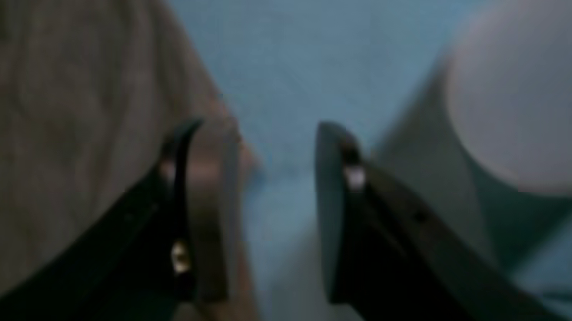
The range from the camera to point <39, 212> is 200 mm.
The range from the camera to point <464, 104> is 189 mm.
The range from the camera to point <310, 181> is 188 mm.
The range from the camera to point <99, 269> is 66 mm.
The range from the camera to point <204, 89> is 193 mm.
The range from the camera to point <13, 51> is 205 mm.
